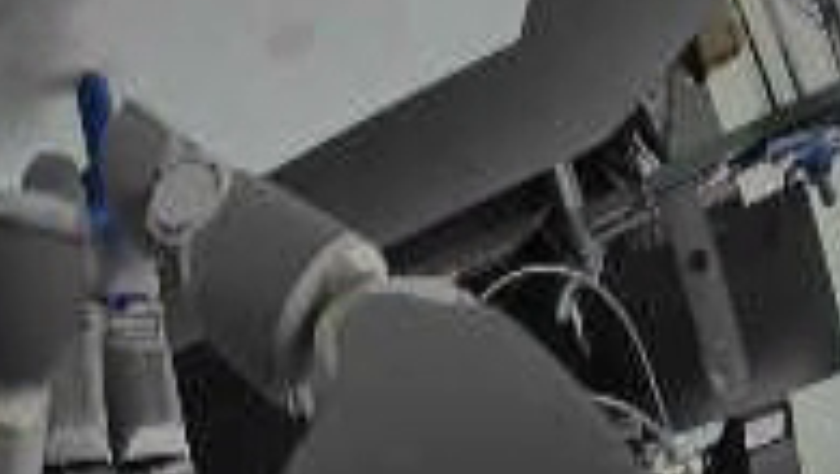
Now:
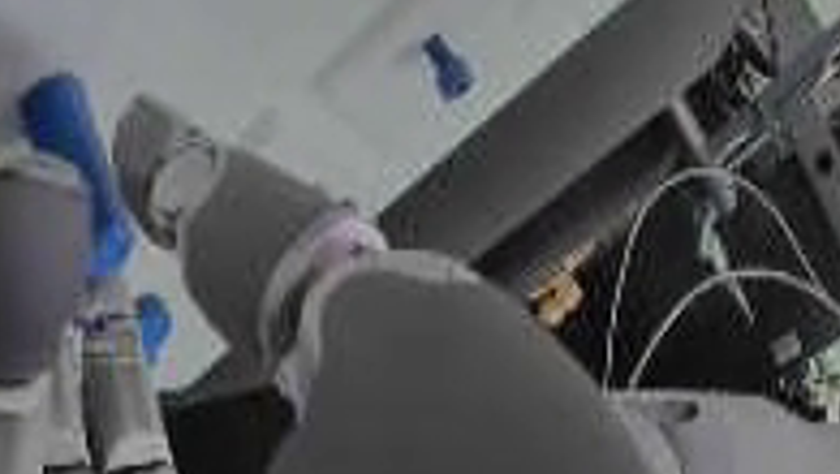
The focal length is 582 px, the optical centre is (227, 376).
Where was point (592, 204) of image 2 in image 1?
[449, 245]
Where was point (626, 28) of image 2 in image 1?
[492, 86]
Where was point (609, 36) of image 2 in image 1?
[466, 91]
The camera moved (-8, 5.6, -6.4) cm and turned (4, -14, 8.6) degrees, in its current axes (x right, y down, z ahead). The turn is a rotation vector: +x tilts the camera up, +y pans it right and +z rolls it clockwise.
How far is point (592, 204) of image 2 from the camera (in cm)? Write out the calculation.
Same point in image 1: (449, 245)
Lens distortion: too large to triangulate
Depth: about 123.4 cm
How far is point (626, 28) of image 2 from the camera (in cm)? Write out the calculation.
Same point in image 1: (492, 86)
Lens distortion: too large to triangulate
Depth: about 29.7 cm
